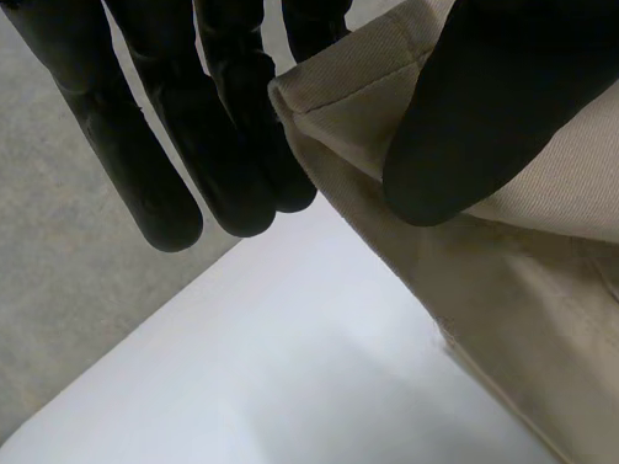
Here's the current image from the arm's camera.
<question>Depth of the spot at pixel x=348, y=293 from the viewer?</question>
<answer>Roughly 0.422 meters</answer>
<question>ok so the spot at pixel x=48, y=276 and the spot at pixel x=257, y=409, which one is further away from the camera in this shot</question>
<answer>The spot at pixel x=48, y=276</answer>
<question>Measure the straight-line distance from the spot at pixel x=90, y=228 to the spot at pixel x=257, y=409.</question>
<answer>Roughly 0.356 meters</answer>
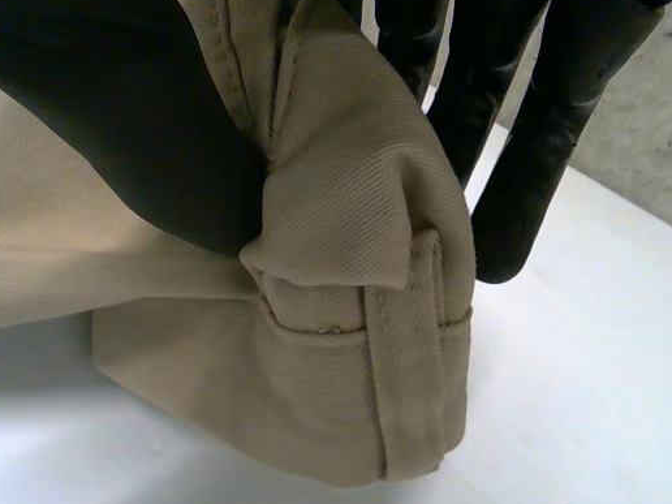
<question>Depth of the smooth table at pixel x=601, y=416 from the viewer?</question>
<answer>Roughly 0.338 meters</answer>
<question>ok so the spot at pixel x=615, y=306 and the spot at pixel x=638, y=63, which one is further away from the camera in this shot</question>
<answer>The spot at pixel x=638, y=63</answer>
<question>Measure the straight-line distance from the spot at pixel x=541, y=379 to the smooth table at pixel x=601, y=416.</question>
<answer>Roughly 0.044 meters</answer>
